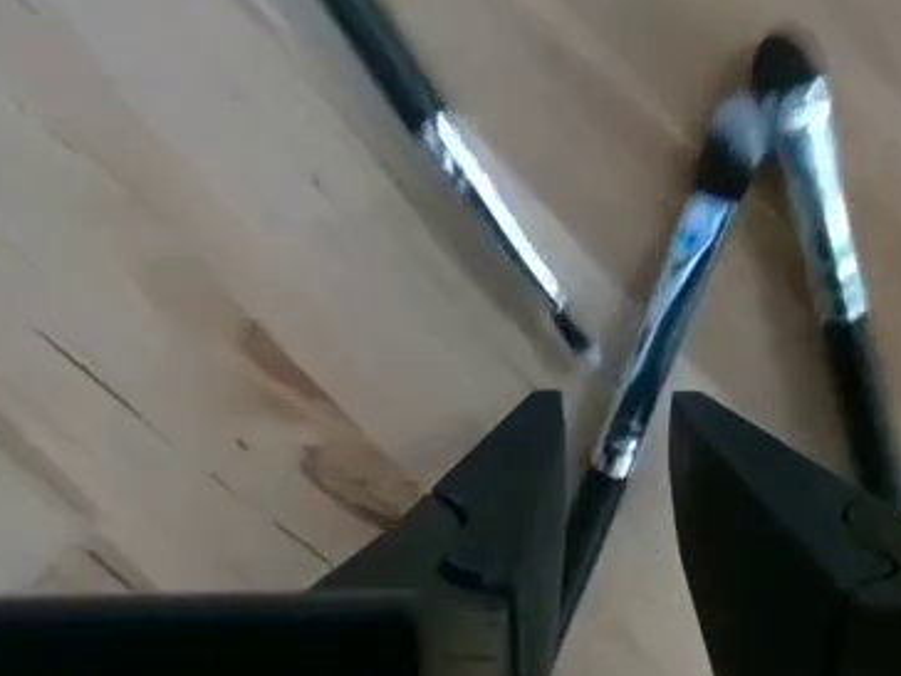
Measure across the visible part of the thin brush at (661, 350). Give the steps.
True size ~ 8.4 cm
Opposite edges: (561, 629), (752, 100)
Apparent size = sqrt((752 - 561)**2 + (629 - 100)**2) = 562 px
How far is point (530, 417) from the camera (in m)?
0.09
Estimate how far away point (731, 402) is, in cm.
11.5
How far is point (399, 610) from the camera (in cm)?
3.4
